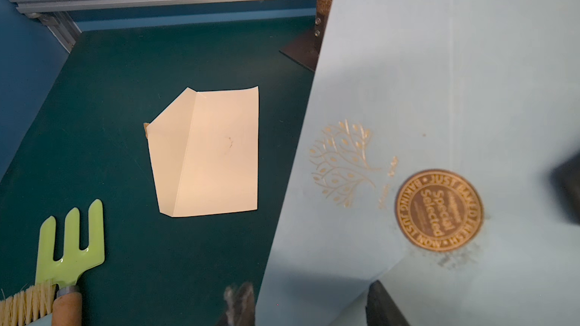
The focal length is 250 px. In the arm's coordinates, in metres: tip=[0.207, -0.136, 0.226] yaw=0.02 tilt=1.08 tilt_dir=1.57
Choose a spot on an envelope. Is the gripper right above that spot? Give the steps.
Envelope: at (203, 132)
Spot straight below the gripper: (302, 315)
Offset right in the image ≈ -0.160 m
Offset up in the image ≈ 0.225 m
Image right, in the arm's axes = (cos(yaw), sin(yaw)) = (cos(0.02), sin(0.02)) = (1.000, 0.020)
Image up, in the arm's axes = (-sin(yaw), cos(yaw)) = (-0.020, 1.000)
Move = offset right × image right + offset up × image up = -0.160 × (1.000, 0.020) + 0.225 × (-0.020, 1.000) = (-0.165, 0.222) m
New position = tip + move = (0.207, -0.136) + (-0.165, 0.222) = (0.042, 0.086) m
Length of the move = √((-0.165)² + 0.222²) = 0.277 m
Lined up (within 0.02 m)? 0.277 ≥ 0.02, so no
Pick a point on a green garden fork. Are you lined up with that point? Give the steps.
Green garden fork: at (62, 271)
Spot straight below the gripper: (302, 315)
Offset right in the image ≈ -0.276 m
Offset up in the image ≈ 0.040 m
Image right, in the arm's axes = (cos(yaw), sin(yaw)) = (cos(0.02), sin(0.02)) = (1.000, 0.020)
Image up, in the arm's axes = (-sin(yaw), cos(yaw)) = (-0.020, 1.000)
Move = offset right × image right + offset up × image up = -0.276 × (1.000, 0.020) + 0.040 × (-0.020, 1.000) = (-0.277, 0.034) m
New position = tip + move = (0.207, -0.136) + (-0.277, 0.034) = (-0.070, -0.102) m
Length of the move = √((-0.277)² + 0.034²) = 0.279 m
Lined up (within 0.02 m)? 0.279 ≥ 0.02, so no
